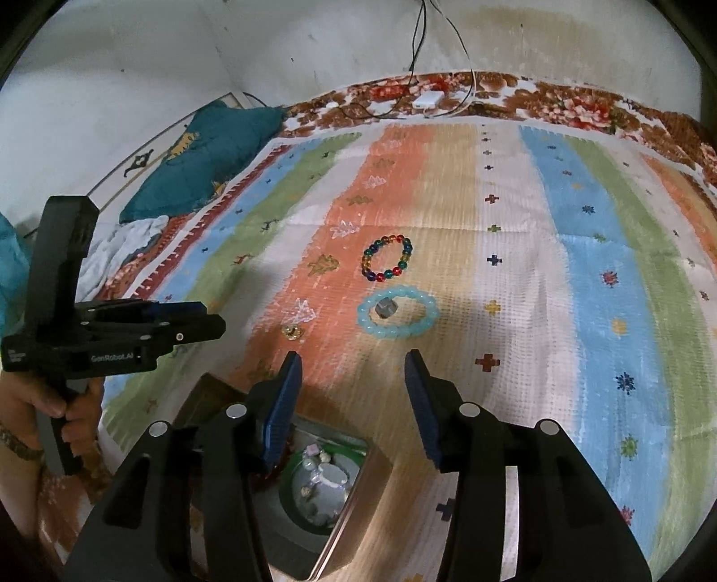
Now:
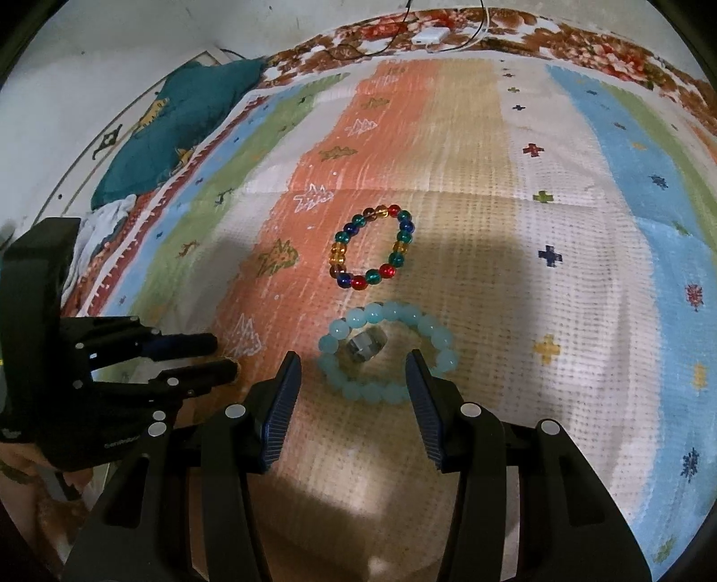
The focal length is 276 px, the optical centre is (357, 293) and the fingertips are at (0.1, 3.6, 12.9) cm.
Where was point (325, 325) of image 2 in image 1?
[360, 301]
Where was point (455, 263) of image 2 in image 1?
[437, 267]
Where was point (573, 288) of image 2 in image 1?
[508, 276]
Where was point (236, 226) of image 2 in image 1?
[285, 246]
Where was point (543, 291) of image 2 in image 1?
[488, 279]
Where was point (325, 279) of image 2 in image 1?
[358, 276]
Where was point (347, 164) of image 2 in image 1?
[367, 208]
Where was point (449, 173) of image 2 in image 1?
[435, 216]
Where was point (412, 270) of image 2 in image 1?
[412, 270]
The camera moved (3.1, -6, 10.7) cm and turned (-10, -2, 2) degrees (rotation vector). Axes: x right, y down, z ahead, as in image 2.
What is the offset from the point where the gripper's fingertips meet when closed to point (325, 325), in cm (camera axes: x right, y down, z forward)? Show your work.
Match in image 1: (360, 301)
Lens distortion: small
Without the rotation = (360, 301) rotated by (10, 2, -2) degrees = (369, 252)
Parallax in y = 252 − 325 = -73 px
Pixels from centre = 252 − 293 = -41 px
Depth = (focal length × move down − pixels from centre × move ahead) ÷ parallax = (276 × (-6) − (-41) × 10.7) ÷ (-73) = (-1656 − (-438.7)) ÷ (-73) = -1217.3 ÷ (-73) = 16.7 cm
Right of the camera = (x − centre x) × depth ÷ focal length = (325 − 357) × 16.7 ÷ 276 = -1.9 cm
Down from the camera = (y − centre y) × depth ÷ focal length = (325 − 293) × 16.7 ÷ 276 = 1.9 cm
From the fingertips = (right, down, depth) − fingertips = (-1.9, 1.9, 16.7) − (0.1, 3.6, 12.9) = (-2.0, -1.7, 3.8) cm
If I closed now, would that point be between the fingertips? no
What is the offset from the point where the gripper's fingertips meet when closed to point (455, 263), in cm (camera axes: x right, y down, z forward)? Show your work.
Match in image 1: (437, 267)
Lens distortion: small
Without the rotation = (437, 267) rotated by (10, 2, -2) degrees = (449, 213)
Parallax in y = 213 − 263 = -50 px
Pixels from centre = 213 − 293 = -80 px
Depth = (focal length × move down − pixels from centre × move ahead) ÷ parallax = (276 × (-6) − (-80) × 10.7) ÷ (-50) = (-1656 − (-856)) ÷ (-50) = -800 ÷ (-50) = 16.0 cm
Right of the camera ≈ 6.0 cm
Down from the camera ≈ -1.8 cm
From the fingertips = (right, down, depth) − fingertips = (6.0, -1.8, 16.0) − (0.1, 3.6, 12.9) = (5.9, -5.4, 3.1) cm
If I closed now, would that point be between the fingertips? no
